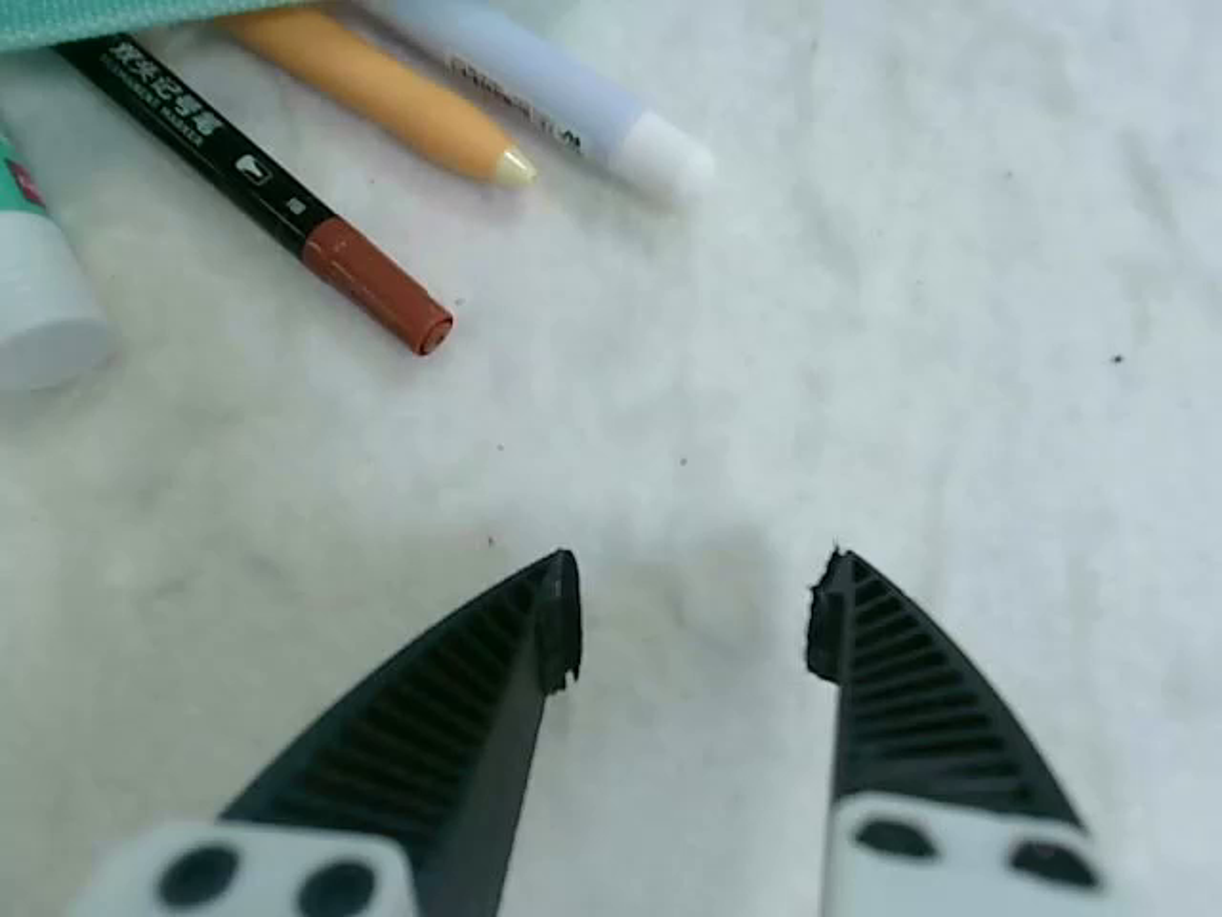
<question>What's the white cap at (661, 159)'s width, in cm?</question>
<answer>That'd be about 1.7cm.</answer>
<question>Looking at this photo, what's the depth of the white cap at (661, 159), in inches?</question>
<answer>I'd say 6.3in.</answer>
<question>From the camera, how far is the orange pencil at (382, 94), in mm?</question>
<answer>About 163mm from the camera.</answer>
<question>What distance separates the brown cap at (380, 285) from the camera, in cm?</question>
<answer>I'd say 15.4cm.</answer>
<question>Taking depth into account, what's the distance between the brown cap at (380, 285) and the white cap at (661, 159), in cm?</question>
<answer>Looks like 5.6cm.</answer>
